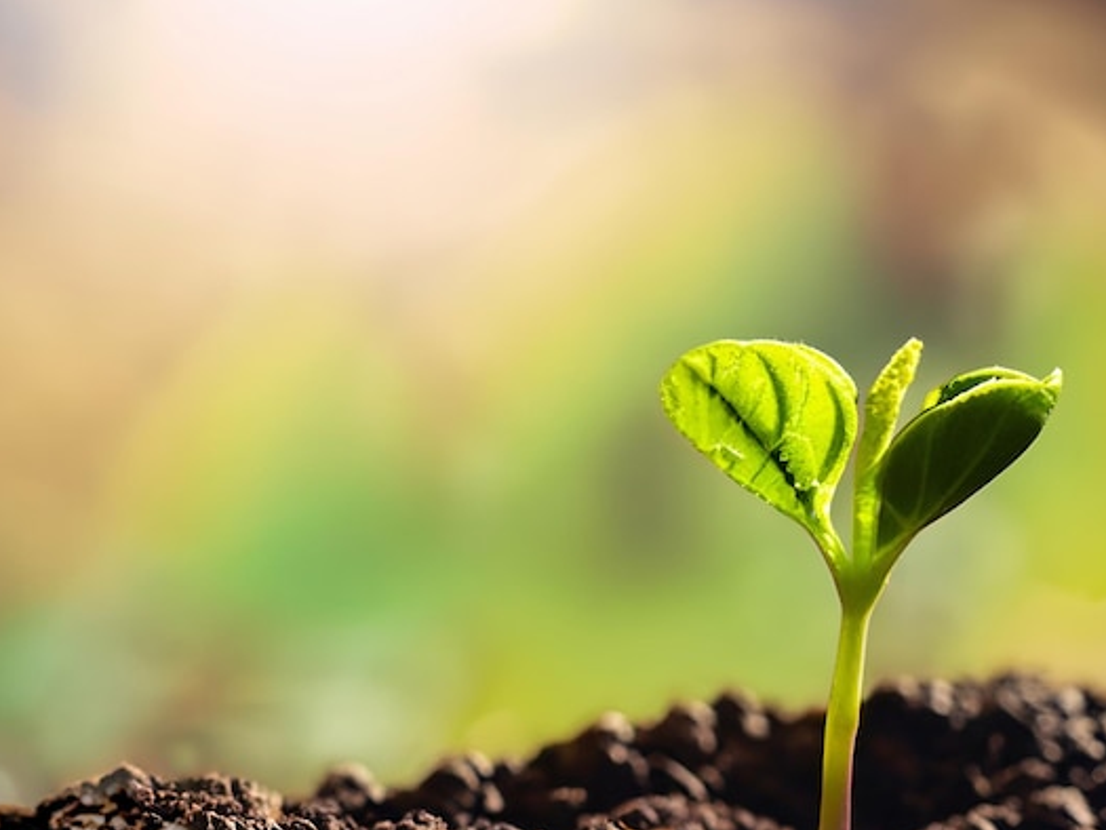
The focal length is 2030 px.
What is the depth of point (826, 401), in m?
0.239
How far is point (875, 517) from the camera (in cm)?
24.2
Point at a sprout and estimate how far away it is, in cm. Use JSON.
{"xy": [894, 479], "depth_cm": 23.7}
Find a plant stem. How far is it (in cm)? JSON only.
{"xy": [841, 738], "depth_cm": 24.6}
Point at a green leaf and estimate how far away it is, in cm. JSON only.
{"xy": [767, 420], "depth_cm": 23.9}
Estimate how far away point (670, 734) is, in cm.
31.0
